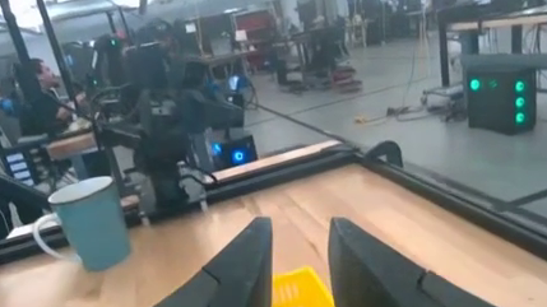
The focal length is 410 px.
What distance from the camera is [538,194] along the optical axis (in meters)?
2.302

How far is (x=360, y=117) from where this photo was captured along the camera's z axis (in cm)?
430.8

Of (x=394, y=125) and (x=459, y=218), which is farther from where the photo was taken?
(x=394, y=125)

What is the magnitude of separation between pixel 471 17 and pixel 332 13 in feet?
5.532

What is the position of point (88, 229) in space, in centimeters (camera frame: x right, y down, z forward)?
(-26.6, 11.0, 57.7)

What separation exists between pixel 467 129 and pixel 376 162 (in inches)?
126.38

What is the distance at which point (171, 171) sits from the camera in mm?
741

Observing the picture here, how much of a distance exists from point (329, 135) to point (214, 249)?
3.313 metres

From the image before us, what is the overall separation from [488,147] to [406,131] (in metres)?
0.851

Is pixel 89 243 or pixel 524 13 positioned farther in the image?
pixel 524 13

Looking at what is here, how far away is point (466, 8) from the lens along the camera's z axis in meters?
3.888

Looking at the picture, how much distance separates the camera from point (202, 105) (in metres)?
0.596

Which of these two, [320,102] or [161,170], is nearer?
[161,170]

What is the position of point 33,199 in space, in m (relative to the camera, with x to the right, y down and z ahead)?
(-0.414, 0.079, 0.691)

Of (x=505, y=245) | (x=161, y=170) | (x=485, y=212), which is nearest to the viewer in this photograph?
(x=505, y=245)

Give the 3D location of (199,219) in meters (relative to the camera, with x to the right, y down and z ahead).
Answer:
(-0.130, 0.117, 0.714)

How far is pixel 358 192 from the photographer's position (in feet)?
2.251

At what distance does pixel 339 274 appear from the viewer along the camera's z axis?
0.097 metres

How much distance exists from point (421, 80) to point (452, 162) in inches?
75.96

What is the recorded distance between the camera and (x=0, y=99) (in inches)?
83.96

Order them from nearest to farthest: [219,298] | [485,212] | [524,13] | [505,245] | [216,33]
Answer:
[219,298]
[505,245]
[485,212]
[524,13]
[216,33]

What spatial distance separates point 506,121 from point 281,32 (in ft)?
8.802

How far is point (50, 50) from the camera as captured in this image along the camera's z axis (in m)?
3.058
